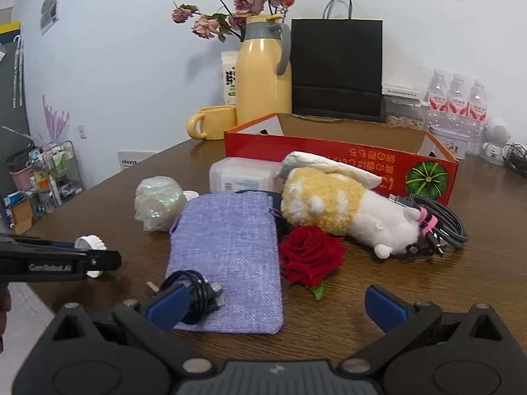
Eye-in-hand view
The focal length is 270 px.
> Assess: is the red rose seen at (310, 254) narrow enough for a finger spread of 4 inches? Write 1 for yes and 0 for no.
1
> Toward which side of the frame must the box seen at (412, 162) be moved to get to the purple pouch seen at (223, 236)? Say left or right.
left
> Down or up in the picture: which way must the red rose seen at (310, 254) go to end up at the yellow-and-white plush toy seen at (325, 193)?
up
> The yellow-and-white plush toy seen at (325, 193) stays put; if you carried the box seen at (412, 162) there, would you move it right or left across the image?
left
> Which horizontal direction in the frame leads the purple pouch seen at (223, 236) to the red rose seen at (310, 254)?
right
